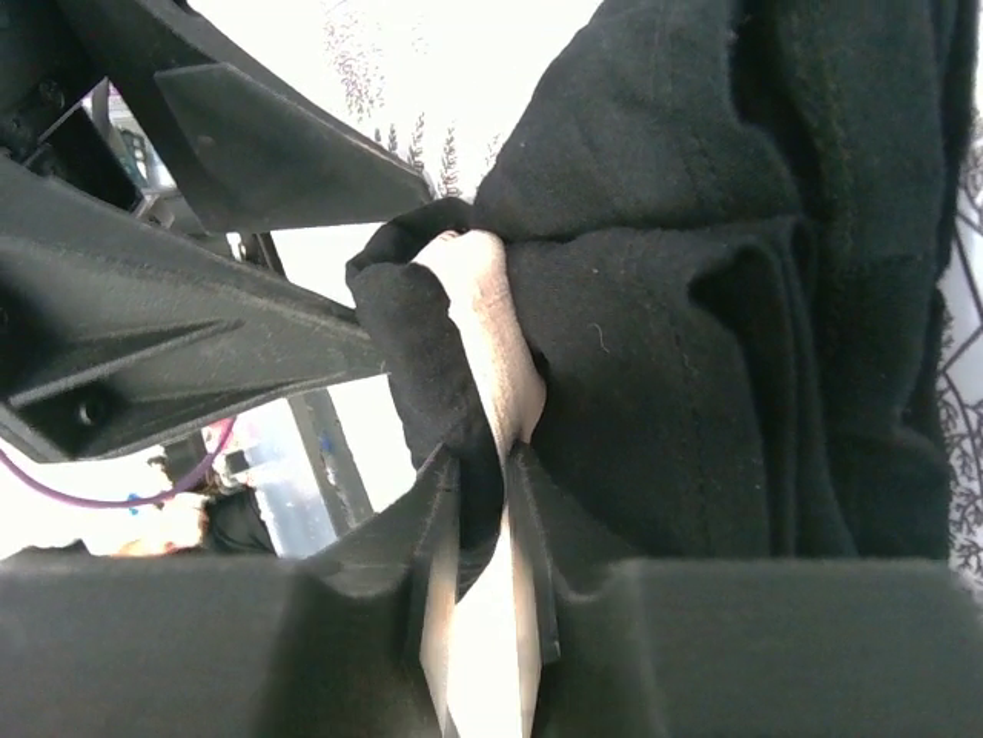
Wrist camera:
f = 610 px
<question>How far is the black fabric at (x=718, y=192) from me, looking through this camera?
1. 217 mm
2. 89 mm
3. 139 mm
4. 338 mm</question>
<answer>2.</answer>
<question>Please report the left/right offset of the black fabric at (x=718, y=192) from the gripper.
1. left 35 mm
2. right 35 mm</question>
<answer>2.</answer>
